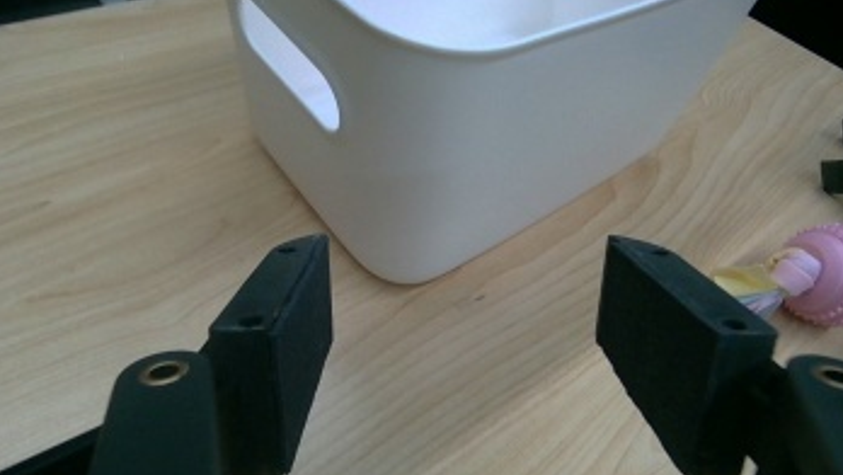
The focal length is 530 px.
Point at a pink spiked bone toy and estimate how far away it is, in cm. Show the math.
Location: (841, 275)
Endpoints: (816, 229), (837, 326)
Size in the image = √((837 - 816)² + (326 - 229)²) = 99 px
Physical size ≈ 5.2 cm
Distance from the camera = focal length · physical size / size in the image = 530 · 5.2 / 99 = 27.8 cm
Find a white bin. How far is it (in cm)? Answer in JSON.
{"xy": [468, 81], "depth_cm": 16.6}
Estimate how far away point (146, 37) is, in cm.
37.7
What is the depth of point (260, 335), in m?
0.070
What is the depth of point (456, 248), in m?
0.258
